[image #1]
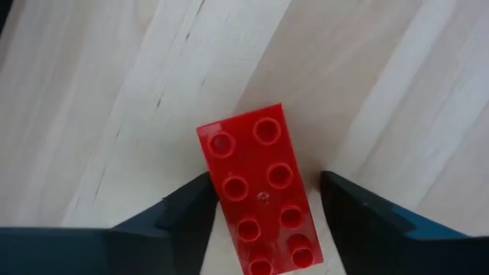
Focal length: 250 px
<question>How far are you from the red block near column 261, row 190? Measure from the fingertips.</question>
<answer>0.9 in</answer>
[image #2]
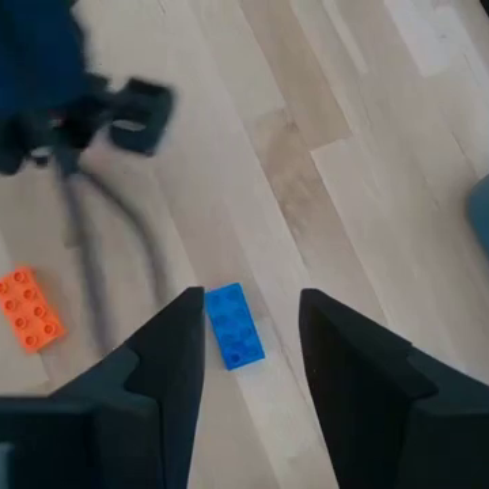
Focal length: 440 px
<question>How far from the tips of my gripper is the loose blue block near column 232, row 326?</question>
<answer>9.9 in</answer>
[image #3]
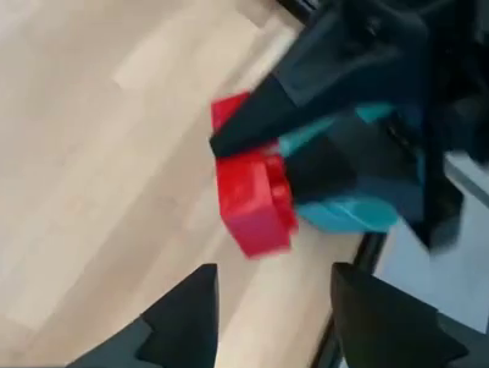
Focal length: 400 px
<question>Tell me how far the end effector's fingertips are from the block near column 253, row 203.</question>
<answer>1.5 in</answer>
